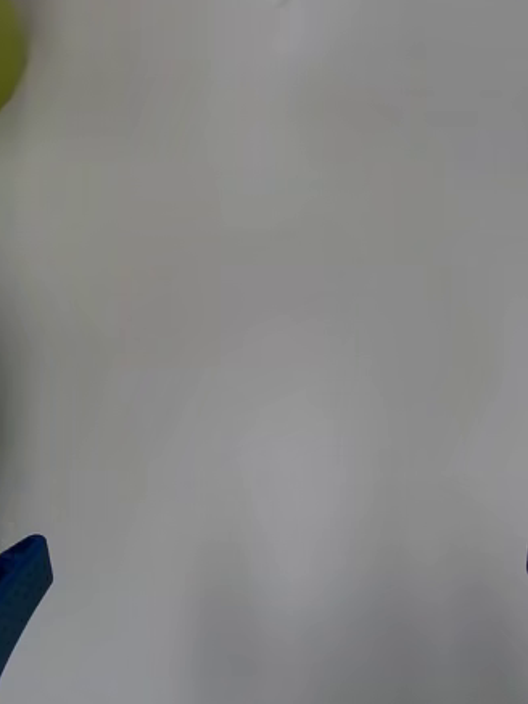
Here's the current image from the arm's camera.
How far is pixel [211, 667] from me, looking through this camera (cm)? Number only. 30.1
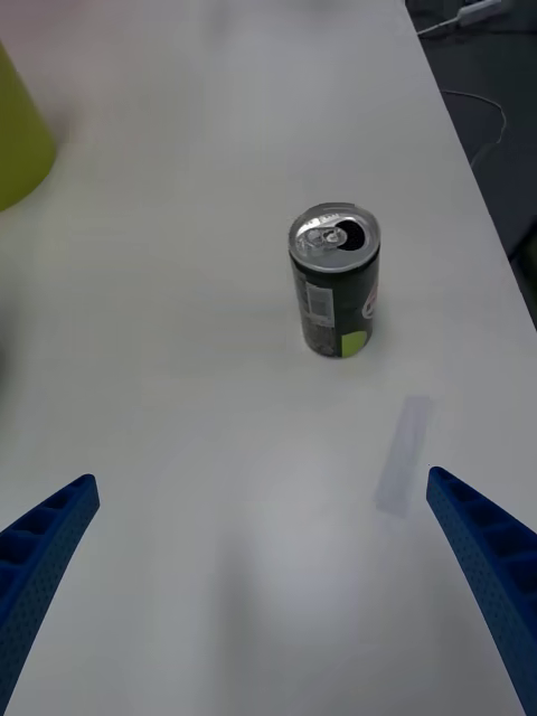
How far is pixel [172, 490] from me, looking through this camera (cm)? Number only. 29.6
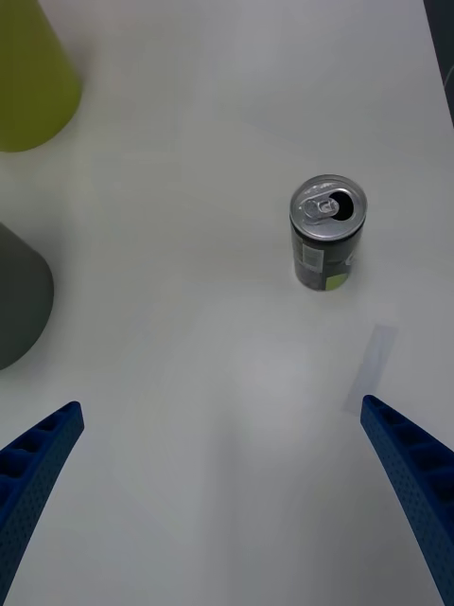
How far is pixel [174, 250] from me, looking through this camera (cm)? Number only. 38.5
